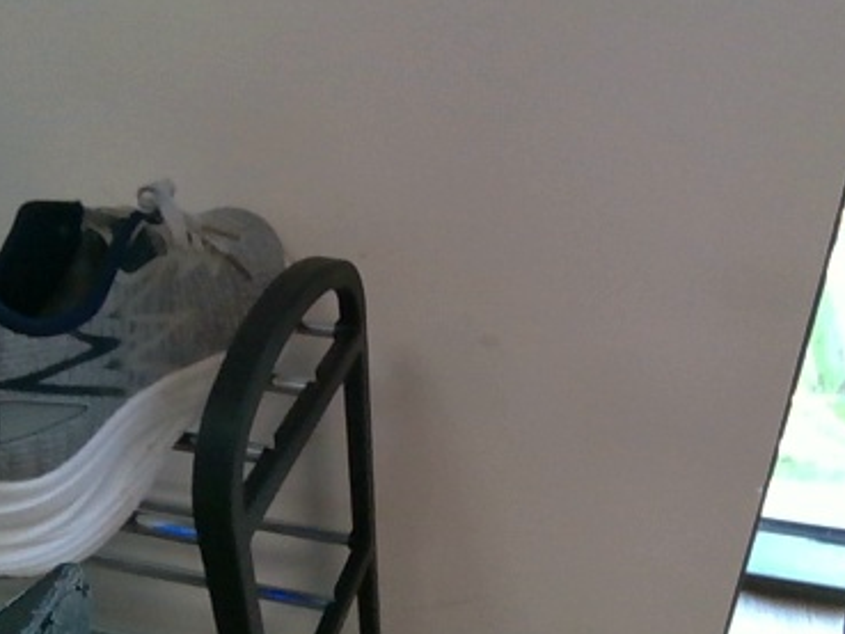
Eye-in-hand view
If the robot kept only the left half of the image, would the grey sneaker seen at (60, 369) still be visible? yes
If I tell the robot to shift its gripper leftward in the camera frame, will that help it reach the grey sneaker seen at (60, 369)? yes
